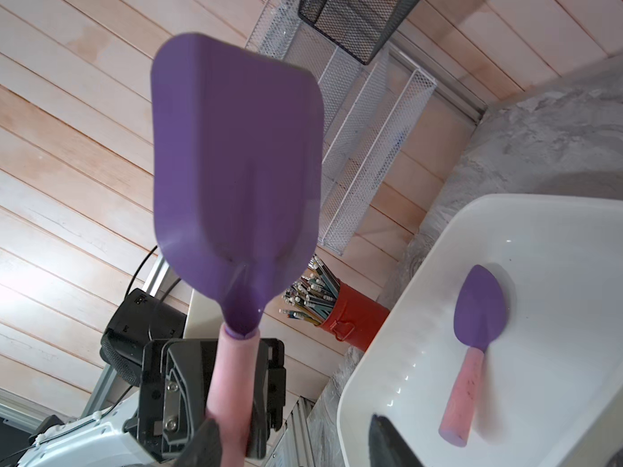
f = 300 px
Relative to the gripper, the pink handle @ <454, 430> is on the right.
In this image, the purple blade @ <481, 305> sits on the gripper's right.
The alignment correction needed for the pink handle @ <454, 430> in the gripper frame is 14.6 cm to the right and 17.0 cm down.
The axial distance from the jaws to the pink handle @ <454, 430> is 12.7 cm.
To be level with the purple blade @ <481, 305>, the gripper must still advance 23.9 cm.
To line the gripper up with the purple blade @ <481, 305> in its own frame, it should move 21.6 cm to the right and 11.3 cm down.
